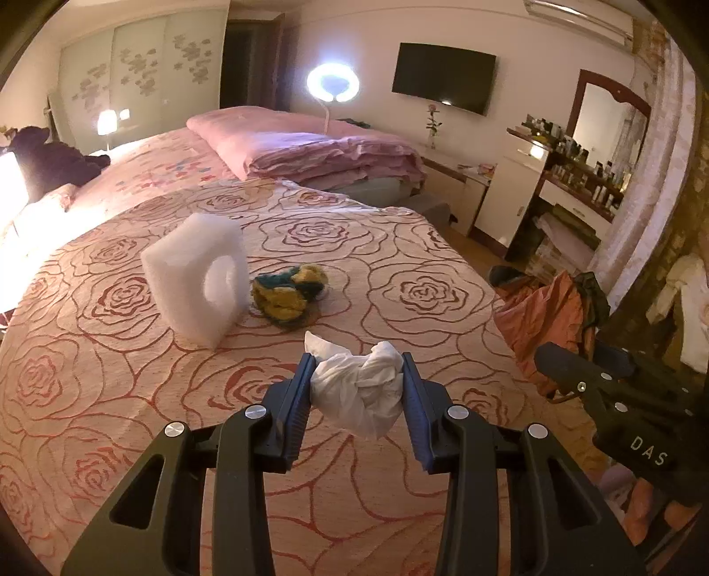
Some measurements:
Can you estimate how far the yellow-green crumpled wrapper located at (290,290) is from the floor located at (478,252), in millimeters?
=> 1630 mm
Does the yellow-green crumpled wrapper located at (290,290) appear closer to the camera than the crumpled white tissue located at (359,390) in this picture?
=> no
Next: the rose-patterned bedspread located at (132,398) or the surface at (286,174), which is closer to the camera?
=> the rose-patterned bedspread located at (132,398)
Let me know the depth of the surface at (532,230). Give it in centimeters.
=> 144.9 cm
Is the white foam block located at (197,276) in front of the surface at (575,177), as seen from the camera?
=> yes
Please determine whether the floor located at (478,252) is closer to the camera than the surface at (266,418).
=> no
